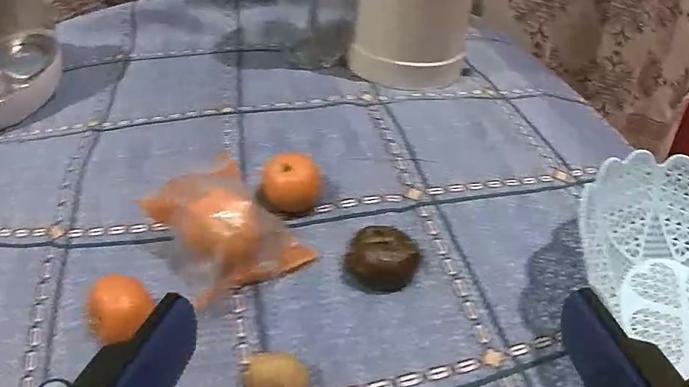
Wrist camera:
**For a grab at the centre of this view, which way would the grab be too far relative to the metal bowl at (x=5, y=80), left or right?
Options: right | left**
right

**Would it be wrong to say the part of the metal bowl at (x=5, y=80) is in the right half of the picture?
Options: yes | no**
yes

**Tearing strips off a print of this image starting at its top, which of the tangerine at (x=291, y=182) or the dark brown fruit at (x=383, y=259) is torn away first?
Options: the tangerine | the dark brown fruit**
the tangerine

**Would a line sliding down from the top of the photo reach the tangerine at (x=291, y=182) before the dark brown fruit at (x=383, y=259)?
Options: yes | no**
yes

